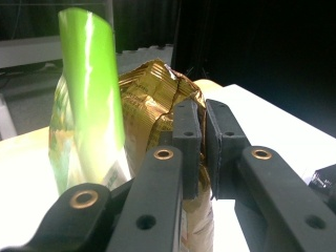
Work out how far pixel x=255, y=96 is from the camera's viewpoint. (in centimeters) About 50.2 cm.
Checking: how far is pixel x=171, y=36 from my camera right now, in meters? 2.424 m, roughly.
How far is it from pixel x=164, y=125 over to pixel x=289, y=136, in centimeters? Estimated: 36.3 cm.
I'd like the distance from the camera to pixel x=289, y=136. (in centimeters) 39.6 cm.
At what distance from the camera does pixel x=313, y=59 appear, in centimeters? Roughly 90.1 cm from the viewpoint.
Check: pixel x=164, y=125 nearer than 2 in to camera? no
